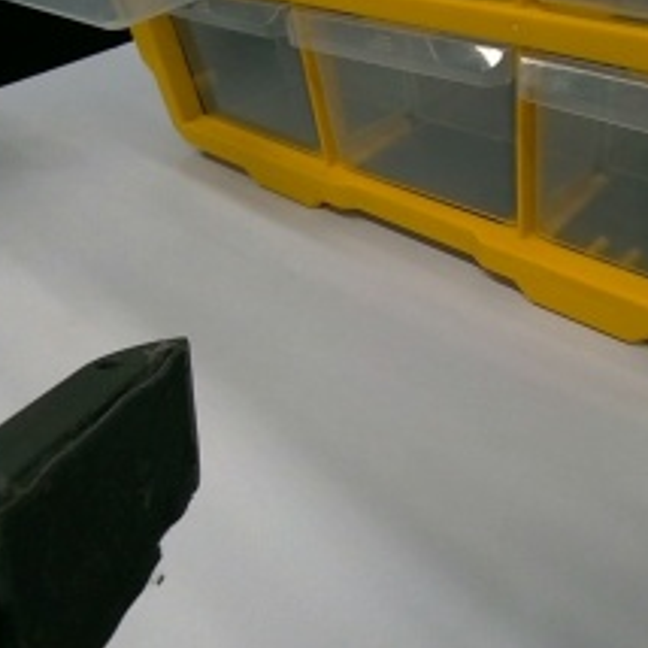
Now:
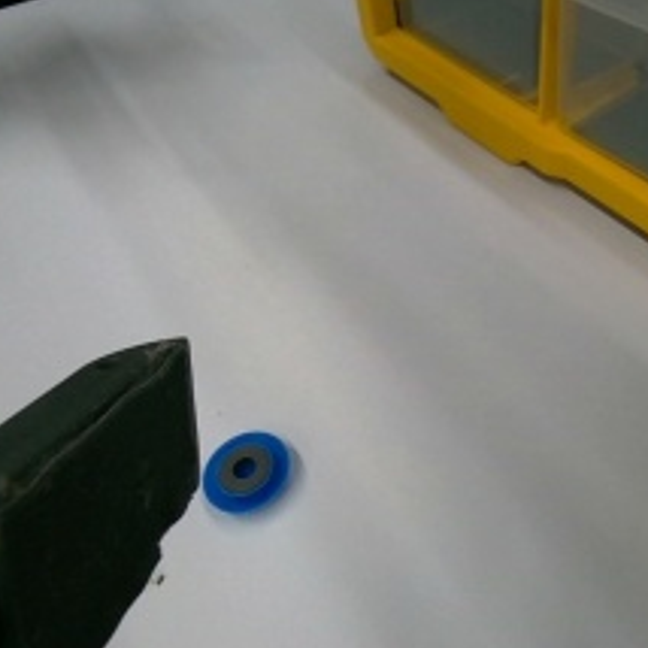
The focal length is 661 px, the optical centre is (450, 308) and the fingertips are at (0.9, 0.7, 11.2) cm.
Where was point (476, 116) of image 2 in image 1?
[276, 172]
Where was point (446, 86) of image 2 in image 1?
[249, 153]
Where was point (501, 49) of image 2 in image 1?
[299, 119]
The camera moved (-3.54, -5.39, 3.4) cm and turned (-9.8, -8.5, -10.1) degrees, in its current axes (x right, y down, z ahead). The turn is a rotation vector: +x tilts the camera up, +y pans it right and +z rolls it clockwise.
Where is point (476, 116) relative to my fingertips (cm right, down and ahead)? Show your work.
Same point in image 1: (276, 172)
Lens distortion: small
With the camera's turn undone = (276, 172) rotated by (9.8, 8.5, 10.1) degrees = (408, 33)
Shift in y = 33 - 116 = -83 px
Pixels from centre = 33 - 308 = -275 px
Depth = (focal length * move down - pixels from centre * move ahead) / shift = (661 * (-5.39) - (-275) * 3.4) / (-83) = (-3562.79 - (-935)) / (-83) = -2627.79 / (-83) = 31.7 cm
Right of the camera = (x - centre x) * depth / focal length = (476 - 450) * 31.7 / 661 = 1.2 cm
Down from the camera = (y - centre y) * depth / focal length = (116 - 308) * 31.7 / 661 = -9.2 cm
From the fingertips = (right, down, depth) - fingertips = (1.2, -9.2, 31.7) - (0.9, 0.7, 11.2) = (0.3, -9.9, 20.5) cm
Between the fingers? no
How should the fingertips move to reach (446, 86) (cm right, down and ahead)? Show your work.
Same point in image 1: (249, 153)
Lens distortion: small
With the camera's turn undone = (249, 153) rotated by (9.8, 8.5, 10.1) degrees = (384, 9)
Shift in y = 9 - 86 = -77 px
Pixels from centre = 9 - 308 = -299 px
Depth = (focal length * move down - pixels from centre * move ahead) / shift = (661 * (-5.39) - (-299) * 3.4) / (-77) = (-3562.79 - (-1016.6)) / (-77) = -2546.19 / (-77) = 33.1 cm
Right of the camera = (x - centre x) * depth / focal length = (446 - 450) * 33.1 / 661 = -0.2 cm
Down from the camera = (y - centre y) * depth / focal length = (86 - 308) * 33.1 / 661 = -11.1 cm
From the fingertips = (right, down, depth) - fingertips = (-0.2, -11.1, 33.1) - (0.9, 0.7, 11.2) = (-1.1, -11.8, 21.9) cm
Between the fingers? no
